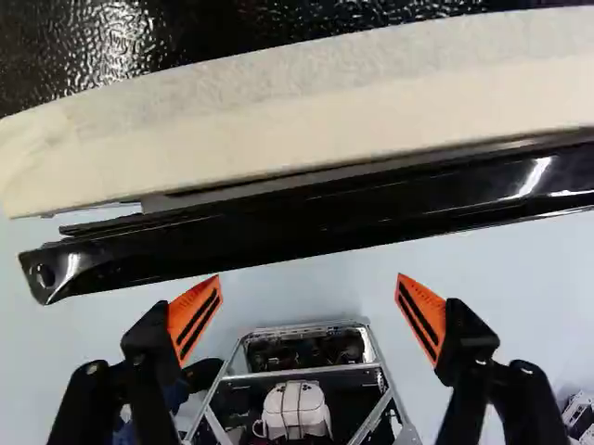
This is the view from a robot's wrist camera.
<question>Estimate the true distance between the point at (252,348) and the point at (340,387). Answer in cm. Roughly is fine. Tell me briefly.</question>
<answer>The point at (252,348) and the point at (340,387) are 39cm apart.</answer>
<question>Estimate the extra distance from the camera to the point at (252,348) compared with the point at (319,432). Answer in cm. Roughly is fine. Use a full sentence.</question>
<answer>The additional distance from the camera to the point at (252,348), beyond the point at (319,432), is 34cm.</answer>
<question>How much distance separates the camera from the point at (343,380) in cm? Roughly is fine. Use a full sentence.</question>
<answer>Relative to the camera, the point at (343,380) sits at a depth of 67cm.</answer>
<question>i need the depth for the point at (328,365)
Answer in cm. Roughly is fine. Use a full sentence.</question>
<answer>In camera coordinates, the point at (328,365) has a depth of 84cm.</answer>
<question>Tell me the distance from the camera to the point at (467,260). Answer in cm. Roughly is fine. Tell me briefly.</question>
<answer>The depth of the point at (467,260) is 92cm.</answer>
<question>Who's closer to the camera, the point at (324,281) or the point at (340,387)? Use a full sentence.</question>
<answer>Of the point at (324,281) and the point at (340,387), nearest the camera position is the point at (340,387).</answer>
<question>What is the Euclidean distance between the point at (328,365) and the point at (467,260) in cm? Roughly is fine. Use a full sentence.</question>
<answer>Taking depth into account, the point at (328,365) and the point at (467,260) are 71cm apart.</answer>
